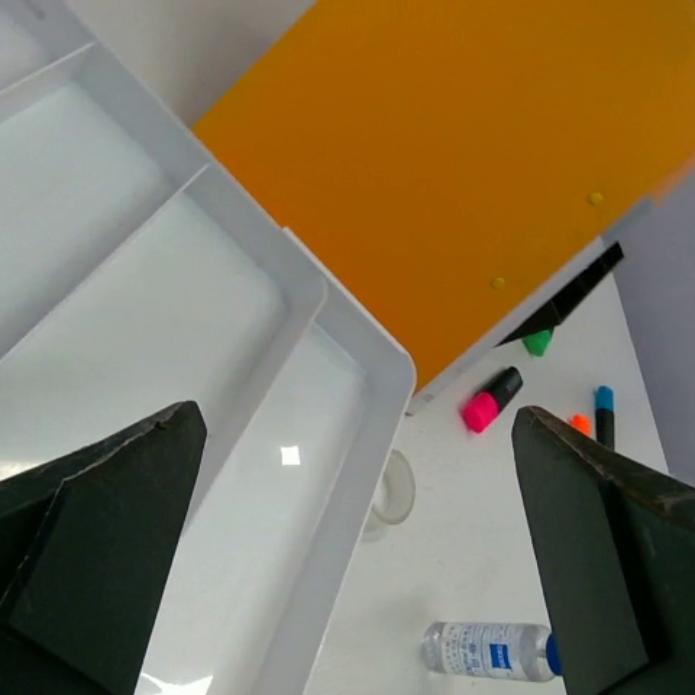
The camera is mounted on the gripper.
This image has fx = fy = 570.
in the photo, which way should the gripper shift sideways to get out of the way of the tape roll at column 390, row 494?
Left
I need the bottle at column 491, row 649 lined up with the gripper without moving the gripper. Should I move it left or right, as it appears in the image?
Left
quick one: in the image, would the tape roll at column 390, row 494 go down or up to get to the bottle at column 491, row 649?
Down
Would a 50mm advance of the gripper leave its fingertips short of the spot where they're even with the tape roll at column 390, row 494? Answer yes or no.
Yes
